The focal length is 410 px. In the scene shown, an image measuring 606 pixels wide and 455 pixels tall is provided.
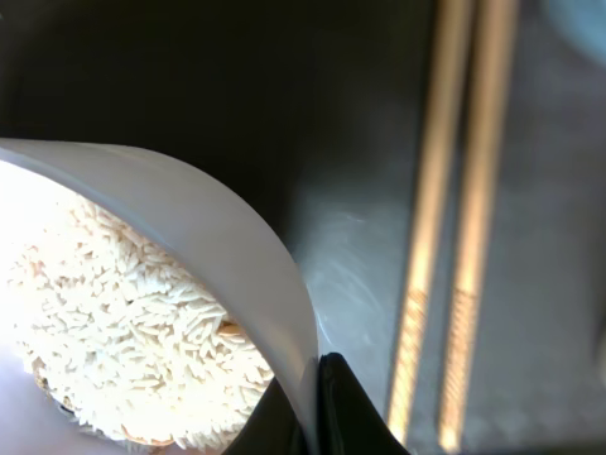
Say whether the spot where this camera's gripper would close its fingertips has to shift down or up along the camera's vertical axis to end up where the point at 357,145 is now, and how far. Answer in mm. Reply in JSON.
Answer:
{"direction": "up", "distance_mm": 60}

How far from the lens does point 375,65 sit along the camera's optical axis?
12.5 centimetres

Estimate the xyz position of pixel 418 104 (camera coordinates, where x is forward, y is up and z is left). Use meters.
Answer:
(0.129, 0.039, -0.037)

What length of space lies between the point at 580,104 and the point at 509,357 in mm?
96

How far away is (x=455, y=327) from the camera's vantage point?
0.510 feet

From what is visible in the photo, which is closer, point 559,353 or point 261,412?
point 261,412

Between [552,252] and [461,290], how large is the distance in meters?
0.035

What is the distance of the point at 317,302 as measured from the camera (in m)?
0.152

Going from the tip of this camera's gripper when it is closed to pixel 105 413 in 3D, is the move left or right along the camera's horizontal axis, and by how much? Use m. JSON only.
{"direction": "left", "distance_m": 0.067}

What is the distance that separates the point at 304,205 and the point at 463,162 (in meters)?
0.055

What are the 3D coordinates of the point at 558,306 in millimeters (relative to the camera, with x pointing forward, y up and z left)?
(151, -30, -96)

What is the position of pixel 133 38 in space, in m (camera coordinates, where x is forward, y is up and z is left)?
(0.123, 0.057, 0.051)

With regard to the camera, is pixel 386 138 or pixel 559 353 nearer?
pixel 386 138

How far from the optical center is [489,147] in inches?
5.20

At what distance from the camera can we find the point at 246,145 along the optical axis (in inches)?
5.26

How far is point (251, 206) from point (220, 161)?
0.018m

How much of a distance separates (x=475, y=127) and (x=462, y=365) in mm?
93

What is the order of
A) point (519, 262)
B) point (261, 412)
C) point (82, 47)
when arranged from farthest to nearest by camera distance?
point (519, 262)
point (82, 47)
point (261, 412)

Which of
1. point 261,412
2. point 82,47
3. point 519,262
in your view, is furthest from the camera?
point 519,262

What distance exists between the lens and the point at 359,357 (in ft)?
0.525

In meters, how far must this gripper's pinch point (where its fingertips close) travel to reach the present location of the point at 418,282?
0.069

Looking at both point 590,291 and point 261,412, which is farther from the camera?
point 590,291

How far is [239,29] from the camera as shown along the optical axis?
0.402 ft

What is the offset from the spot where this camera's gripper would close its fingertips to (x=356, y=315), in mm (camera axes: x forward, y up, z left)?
(59, 1, -20)

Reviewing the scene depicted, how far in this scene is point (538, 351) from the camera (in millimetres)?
158

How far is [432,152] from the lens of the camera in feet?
0.437

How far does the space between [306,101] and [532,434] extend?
0.166 metres
